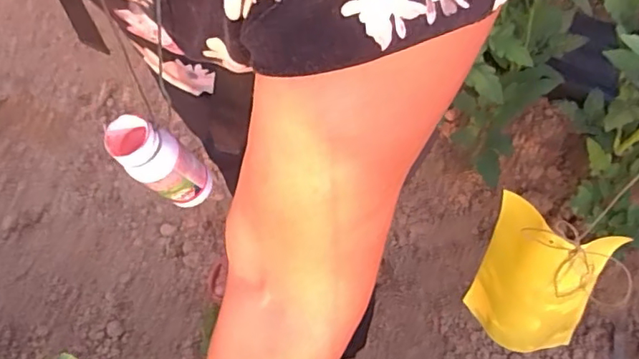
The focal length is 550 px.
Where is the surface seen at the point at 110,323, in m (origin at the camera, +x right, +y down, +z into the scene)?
(-0.418, 0.289, 1.115)

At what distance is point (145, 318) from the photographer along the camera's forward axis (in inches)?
44.58

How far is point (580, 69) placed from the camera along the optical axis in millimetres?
1207

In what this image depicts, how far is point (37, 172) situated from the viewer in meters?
1.333

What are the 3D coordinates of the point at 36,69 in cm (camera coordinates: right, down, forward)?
(-76.1, -29.6, 150.7)

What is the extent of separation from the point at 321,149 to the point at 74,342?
1.018 meters

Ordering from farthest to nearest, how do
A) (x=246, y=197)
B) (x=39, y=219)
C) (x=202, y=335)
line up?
(x=39, y=219) > (x=202, y=335) > (x=246, y=197)

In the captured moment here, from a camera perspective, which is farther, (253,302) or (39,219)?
(39,219)

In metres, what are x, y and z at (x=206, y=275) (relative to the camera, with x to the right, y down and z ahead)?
(-0.242, 0.208, 1.191)

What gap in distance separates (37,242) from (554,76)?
1174 mm

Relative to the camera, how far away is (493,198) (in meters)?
1.202

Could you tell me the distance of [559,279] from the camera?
2.180 feet

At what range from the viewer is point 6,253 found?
1.171m

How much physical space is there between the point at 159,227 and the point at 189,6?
3.400 ft

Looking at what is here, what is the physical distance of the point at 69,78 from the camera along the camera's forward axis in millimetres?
1481

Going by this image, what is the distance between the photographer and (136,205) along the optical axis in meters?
1.302

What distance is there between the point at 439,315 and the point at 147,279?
2.024 ft

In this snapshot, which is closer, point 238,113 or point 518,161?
point 238,113

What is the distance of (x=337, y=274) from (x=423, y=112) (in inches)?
3.87

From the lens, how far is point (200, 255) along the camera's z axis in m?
1.229

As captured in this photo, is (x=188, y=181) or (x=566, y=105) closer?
(x=188, y=181)

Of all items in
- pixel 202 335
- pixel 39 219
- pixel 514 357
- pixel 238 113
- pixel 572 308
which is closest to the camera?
pixel 238 113

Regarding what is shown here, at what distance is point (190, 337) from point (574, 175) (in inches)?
34.21
